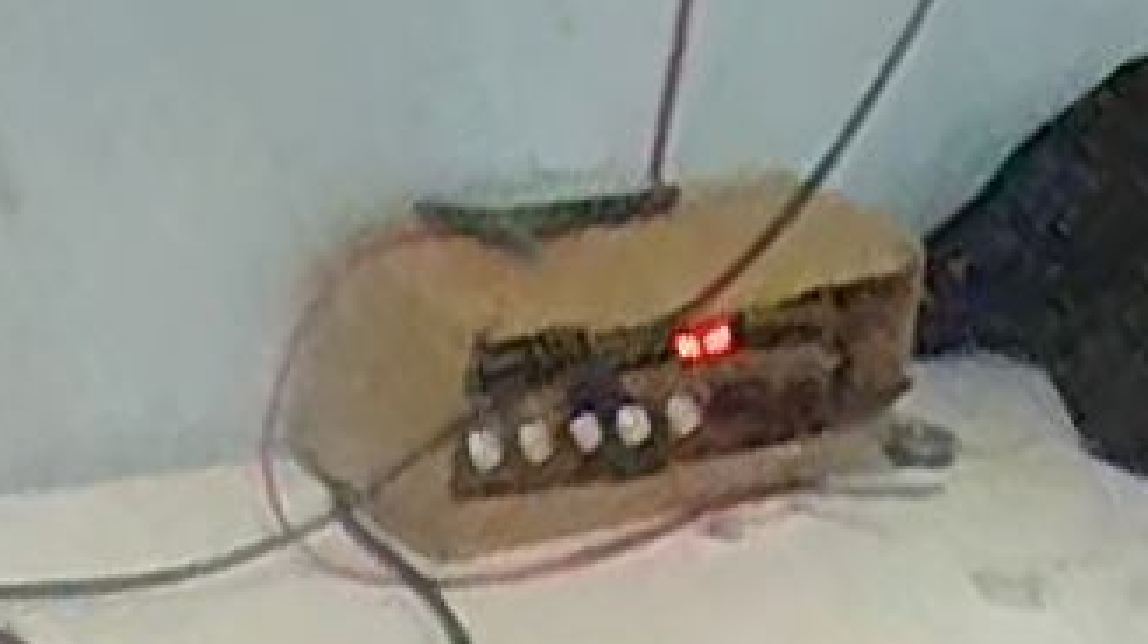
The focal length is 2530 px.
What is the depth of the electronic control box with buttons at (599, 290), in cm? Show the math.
Edge pixels: (282, 411), (917, 313)
Physical size ≈ 19.6 cm
Apparent size = √((917 − 282)² + (411 − 313)²) = 643 px
Distance from the camera = focal length × physical size ÷ apparent size = 2530 × 19.6 ÷ 643 = 77.1 cm
